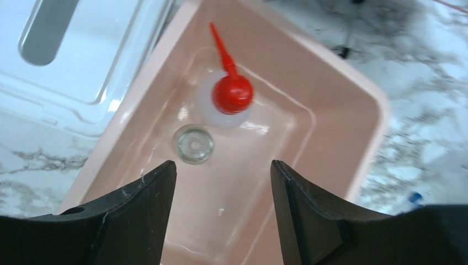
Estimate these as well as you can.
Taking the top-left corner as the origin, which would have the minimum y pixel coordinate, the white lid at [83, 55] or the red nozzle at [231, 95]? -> the white lid
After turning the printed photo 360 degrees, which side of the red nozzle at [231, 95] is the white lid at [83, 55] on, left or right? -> left
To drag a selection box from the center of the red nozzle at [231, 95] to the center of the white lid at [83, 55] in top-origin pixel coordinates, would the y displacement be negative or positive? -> negative
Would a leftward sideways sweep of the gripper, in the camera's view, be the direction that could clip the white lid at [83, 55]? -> yes
